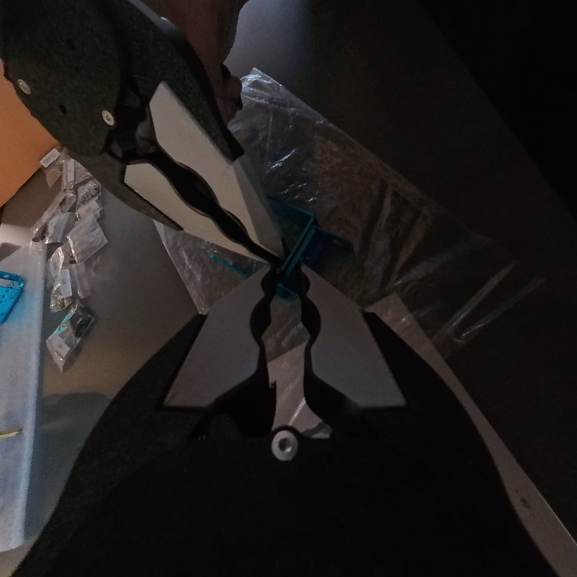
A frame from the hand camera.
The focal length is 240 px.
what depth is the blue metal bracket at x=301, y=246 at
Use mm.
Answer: 146 millimeters, roughly.
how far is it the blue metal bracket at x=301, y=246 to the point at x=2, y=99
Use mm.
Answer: Approximately 427 millimeters.
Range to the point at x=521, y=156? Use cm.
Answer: 14.0 centimeters, roughly.
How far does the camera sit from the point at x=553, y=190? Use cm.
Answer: It's 13.0 centimeters away.
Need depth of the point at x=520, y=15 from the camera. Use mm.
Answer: Its depth is about 123 millimeters.
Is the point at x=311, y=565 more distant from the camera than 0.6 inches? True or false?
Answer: True
